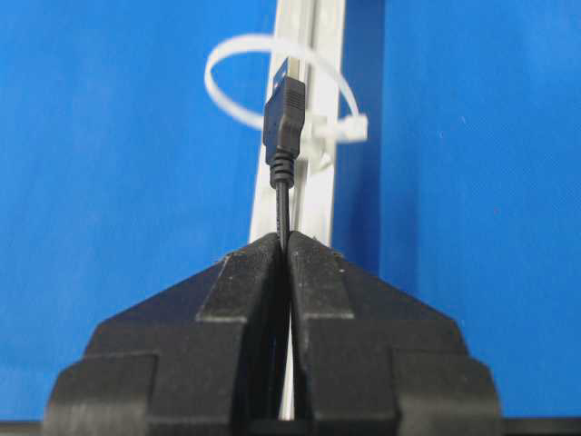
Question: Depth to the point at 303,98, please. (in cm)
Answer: 16.0 cm or so.

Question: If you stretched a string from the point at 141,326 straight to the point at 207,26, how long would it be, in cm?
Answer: Around 22.1 cm.

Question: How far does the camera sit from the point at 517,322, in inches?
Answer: Around 8.9 in.

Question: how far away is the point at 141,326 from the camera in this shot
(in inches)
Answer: Depth: 3.6 in.

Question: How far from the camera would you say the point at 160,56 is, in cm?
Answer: It's roughly 27.2 cm from the lens.

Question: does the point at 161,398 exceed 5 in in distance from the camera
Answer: no

